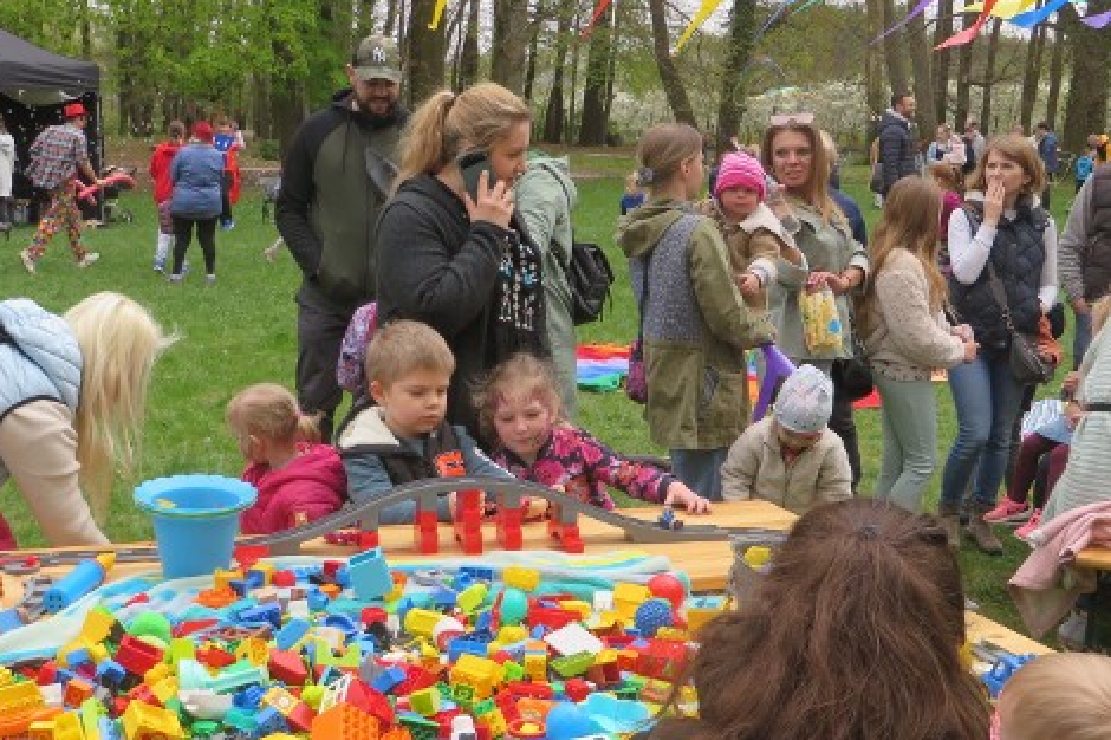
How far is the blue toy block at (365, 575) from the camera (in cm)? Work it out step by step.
Opposite edges: (360, 552), (377, 601)
Actual size ~ 10.3 cm
Size in pixels = sqrt((377 - 360)**2 + (601 - 552)**2) = 52 px
Focal length ~ 1380 px
Depth = focal length * actual size / size in pixels = 1380 * 10.3 / 52 = 273.3 cm
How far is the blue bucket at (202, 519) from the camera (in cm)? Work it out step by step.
Opposite edges: (133, 496), (256, 496)
Actual size ~ 25.1 cm
Size in pixels = 256 - 133 = 123 px
Depth = focal length * actual size / size in pixels = 1380 * 25.1 / 123 = 281.6 cm
